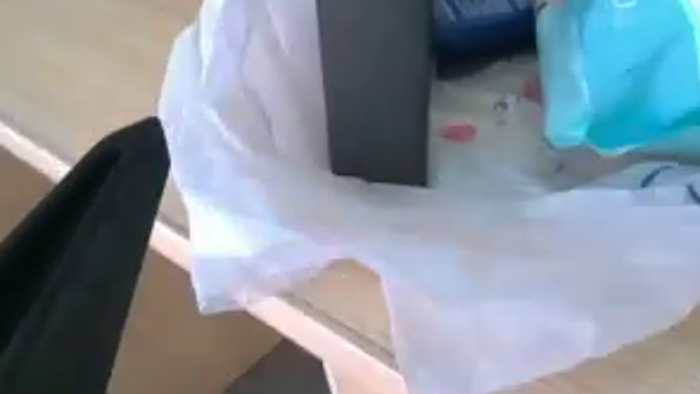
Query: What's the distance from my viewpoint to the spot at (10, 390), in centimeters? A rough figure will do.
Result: 8
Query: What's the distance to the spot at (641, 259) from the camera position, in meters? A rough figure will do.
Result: 0.21
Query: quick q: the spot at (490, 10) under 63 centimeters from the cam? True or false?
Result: True
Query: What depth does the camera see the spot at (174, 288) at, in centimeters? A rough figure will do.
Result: 130
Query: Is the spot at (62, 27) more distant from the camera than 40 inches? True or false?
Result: False
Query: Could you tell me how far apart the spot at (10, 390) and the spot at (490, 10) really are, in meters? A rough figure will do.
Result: 0.27
